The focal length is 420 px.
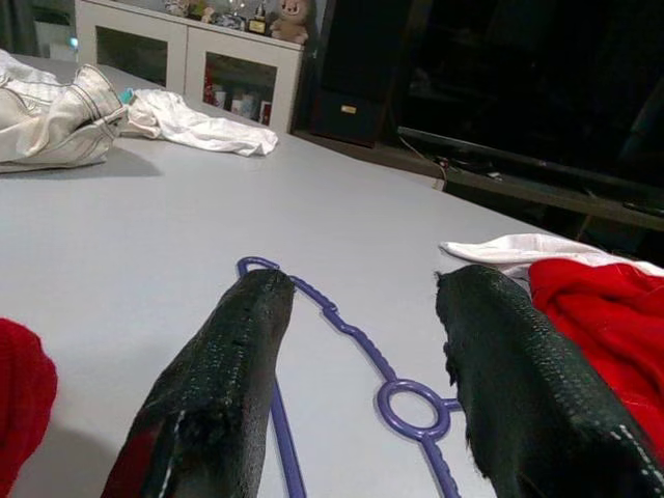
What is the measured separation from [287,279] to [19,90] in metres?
0.629

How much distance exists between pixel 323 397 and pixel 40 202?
330 millimetres

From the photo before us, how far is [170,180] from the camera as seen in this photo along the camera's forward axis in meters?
0.522

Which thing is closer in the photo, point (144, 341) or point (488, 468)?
point (488, 468)

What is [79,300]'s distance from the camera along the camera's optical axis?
10.82 inches

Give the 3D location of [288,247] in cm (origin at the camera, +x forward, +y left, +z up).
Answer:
(41.9, 4.4, -0.5)

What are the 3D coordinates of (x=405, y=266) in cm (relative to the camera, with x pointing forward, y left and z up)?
(44.2, -7.7, -2.5)

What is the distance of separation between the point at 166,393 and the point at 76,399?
0.625 ft

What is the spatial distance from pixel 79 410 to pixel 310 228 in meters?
0.307

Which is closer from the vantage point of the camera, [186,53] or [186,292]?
[186,292]

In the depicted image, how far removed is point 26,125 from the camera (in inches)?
16.50

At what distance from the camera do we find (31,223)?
35.0 centimetres

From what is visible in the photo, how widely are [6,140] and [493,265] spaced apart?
0.531m

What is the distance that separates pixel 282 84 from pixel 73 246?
114.3 centimetres

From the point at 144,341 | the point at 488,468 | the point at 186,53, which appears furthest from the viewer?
the point at 186,53

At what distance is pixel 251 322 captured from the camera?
0.243 feet

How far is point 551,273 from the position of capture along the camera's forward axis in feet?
1.341

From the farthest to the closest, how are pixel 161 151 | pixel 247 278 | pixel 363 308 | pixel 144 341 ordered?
1. pixel 161 151
2. pixel 363 308
3. pixel 144 341
4. pixel 247 278

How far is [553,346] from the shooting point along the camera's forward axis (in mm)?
66

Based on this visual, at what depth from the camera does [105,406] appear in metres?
0.209

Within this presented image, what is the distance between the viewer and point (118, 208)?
1.369ft

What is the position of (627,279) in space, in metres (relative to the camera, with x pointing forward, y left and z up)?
(0.378, -0.269, -0.034)
